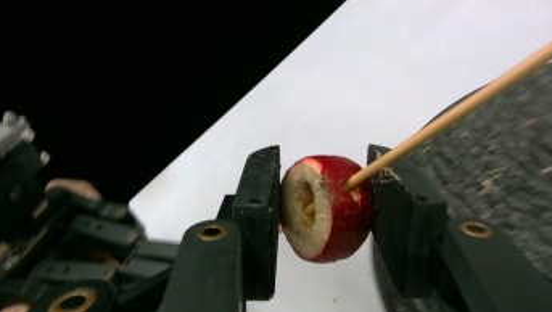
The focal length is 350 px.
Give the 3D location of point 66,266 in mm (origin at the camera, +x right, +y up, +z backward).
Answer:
(-124, -66, -216)

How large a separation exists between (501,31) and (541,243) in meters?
0.198

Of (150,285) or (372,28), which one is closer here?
(150,285)

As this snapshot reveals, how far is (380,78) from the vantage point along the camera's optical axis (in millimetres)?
337

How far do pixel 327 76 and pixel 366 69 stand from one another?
5.2 centimetres

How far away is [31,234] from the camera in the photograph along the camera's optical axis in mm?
234

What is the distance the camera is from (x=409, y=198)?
0.072 m

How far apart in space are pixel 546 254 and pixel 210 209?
29.1 centimetres

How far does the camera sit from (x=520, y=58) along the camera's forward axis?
247 millimetres

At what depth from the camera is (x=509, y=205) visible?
0.587ft

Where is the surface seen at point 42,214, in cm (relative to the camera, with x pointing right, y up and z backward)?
(-15.2, -3.8, -23.9)

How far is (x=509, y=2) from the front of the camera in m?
0.292

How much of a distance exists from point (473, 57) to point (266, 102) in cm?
24.7

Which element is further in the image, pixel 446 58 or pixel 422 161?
pixel 446 58

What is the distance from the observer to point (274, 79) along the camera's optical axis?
18.89 inches

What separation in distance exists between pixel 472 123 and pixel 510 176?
0.143 feet

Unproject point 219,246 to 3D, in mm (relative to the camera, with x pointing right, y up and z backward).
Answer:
(-10, -17, -65)

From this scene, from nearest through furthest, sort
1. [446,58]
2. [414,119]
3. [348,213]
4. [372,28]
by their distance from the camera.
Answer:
[348,213] → [414,119] → [446,58] → [372,28]

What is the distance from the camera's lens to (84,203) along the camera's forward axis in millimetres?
244

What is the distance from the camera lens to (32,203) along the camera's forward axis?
23.8 centimetres

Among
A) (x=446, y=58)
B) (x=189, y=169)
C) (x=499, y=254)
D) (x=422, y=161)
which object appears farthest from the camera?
(x=189, y=169)

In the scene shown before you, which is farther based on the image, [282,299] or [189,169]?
[189,169]

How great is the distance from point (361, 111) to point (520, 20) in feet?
0.489
